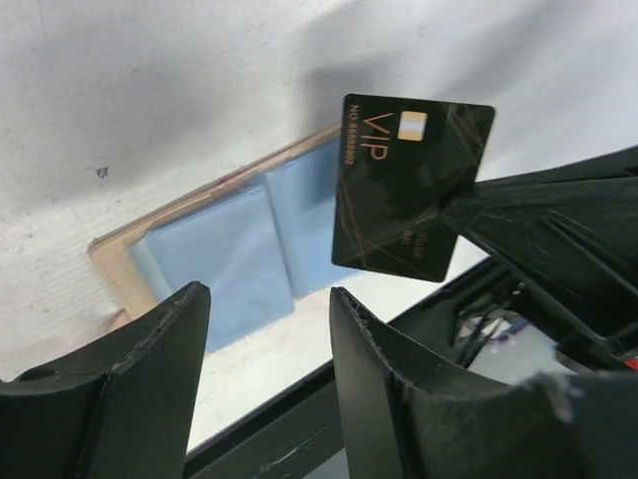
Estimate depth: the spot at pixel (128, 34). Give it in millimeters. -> Around 144 millimeters.
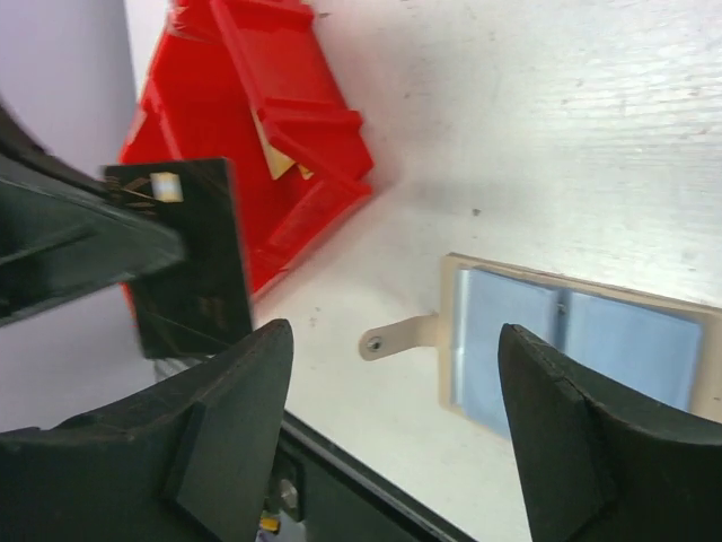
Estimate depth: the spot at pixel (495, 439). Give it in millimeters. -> Around 297 millimeters.
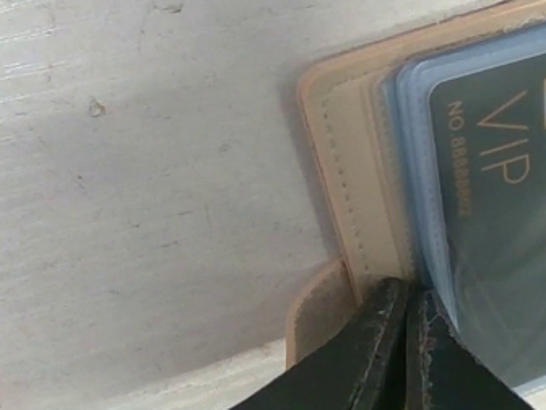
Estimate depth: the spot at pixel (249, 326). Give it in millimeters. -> Around 148 millimeters.
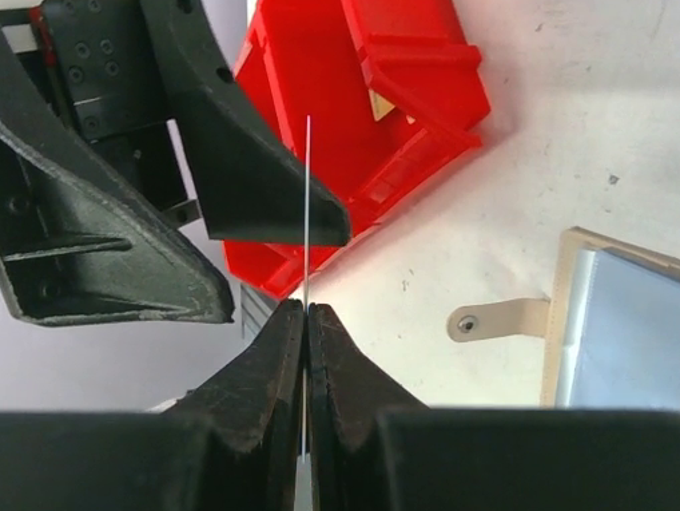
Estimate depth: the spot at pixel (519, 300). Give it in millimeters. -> Around 321 millimeters.
